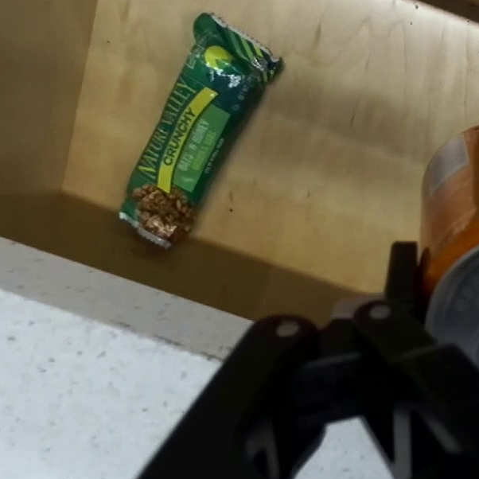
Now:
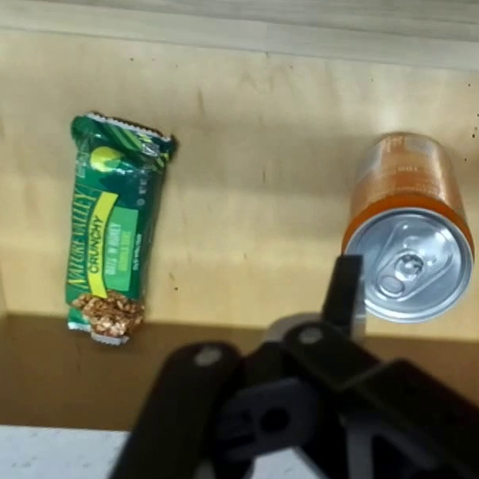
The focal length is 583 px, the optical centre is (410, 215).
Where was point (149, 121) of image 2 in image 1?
[264, 39]
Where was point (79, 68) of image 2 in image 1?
out of view
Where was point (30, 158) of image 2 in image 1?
[141, 45]
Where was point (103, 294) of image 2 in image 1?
[167, 188]
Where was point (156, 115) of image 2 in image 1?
[272, 35]
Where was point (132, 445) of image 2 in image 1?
on the gripper
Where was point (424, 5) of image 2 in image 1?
out of view
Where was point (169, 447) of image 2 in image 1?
on the gripper
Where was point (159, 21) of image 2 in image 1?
out of view
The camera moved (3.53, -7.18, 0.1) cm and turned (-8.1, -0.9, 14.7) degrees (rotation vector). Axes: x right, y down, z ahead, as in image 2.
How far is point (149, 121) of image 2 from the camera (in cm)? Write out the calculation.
Same point in image 1: (264, 39)
Lens distortion: small
Corrected for the turn = (264, 39) rotated by (8.1, 0.9, -14.7) degrees = (214, -9)
Shift in y = -9 − 121 = -130 px
Pixels from centre = -9 − 215 = -224 px
Depth = (focal length × move down − pixels from centre × move ahead) / shift = (583 × (-7.18) − (-224) × 0.1) / (-130) = (-4185.94 − (-22.4)) / (-130) = -4163.54 / (-130) = 32.0 cm
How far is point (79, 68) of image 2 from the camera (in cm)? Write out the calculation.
Same point in image 1: out of view, so can't triangulate
Estimated depth ≈ 30.8 cm
